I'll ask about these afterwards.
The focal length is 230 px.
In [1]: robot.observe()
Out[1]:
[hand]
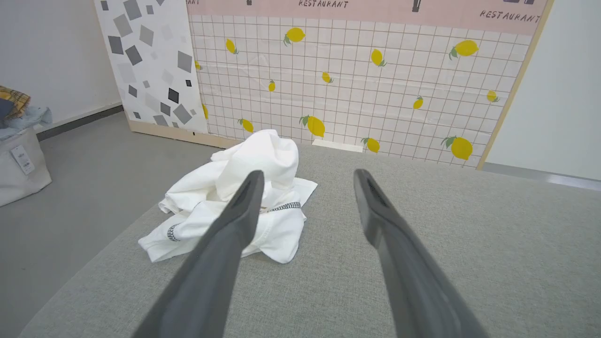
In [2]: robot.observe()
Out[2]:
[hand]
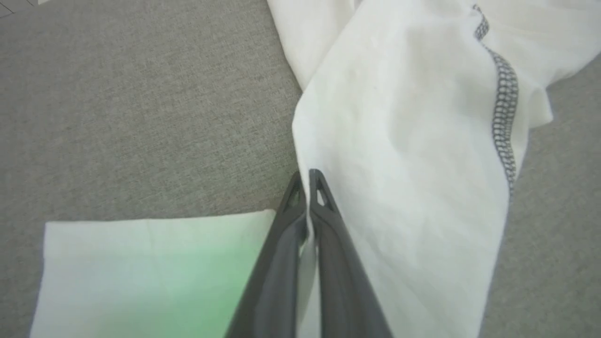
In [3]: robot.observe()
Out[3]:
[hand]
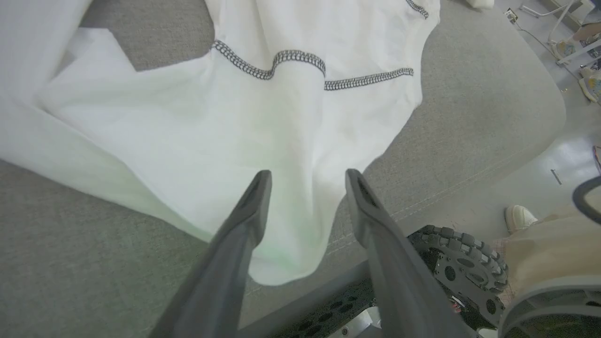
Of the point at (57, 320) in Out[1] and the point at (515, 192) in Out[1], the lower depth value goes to the point at (57, 320) in Out[1].
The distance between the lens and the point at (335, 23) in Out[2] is 14.1 cm.
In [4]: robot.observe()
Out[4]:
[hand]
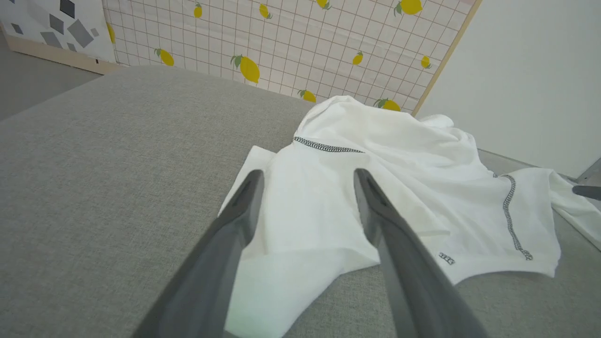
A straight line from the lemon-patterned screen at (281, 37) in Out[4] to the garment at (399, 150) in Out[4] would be 69.8 cm long.
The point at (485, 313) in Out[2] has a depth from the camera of 9.3 cm.
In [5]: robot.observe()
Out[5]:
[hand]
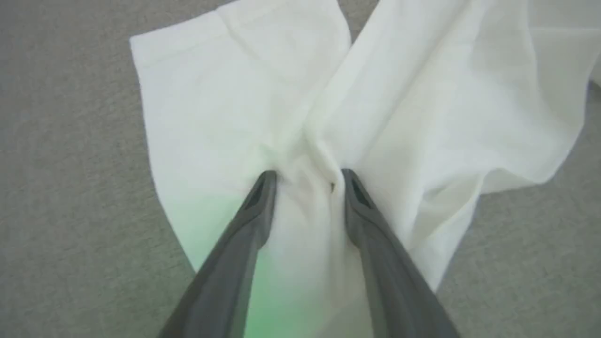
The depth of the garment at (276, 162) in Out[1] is 23.7 cm.
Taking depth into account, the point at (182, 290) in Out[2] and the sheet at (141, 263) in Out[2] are 2.2 cm apart.
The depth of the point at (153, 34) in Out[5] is 11.9 cm.
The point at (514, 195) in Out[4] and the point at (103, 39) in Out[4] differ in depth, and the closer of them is the point at (514, 195) in Out[4].
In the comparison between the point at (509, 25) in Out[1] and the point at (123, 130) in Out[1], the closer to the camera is the point at (509, 25) in Out[1].
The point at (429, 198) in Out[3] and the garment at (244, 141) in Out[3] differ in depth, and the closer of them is the garment at (244, 141) in Out[3].
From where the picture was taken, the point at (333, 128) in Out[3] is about 17.0 cm away.
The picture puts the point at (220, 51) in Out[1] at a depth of 97.7 cm.
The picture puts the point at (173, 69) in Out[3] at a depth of 13.5 cm.
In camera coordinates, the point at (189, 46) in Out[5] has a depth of 11.3 cm.
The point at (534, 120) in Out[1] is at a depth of 92.2 cm.
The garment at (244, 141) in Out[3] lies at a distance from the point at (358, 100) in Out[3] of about 9.9 cm.
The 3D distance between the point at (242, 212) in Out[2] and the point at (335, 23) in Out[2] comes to 12.5 cm.
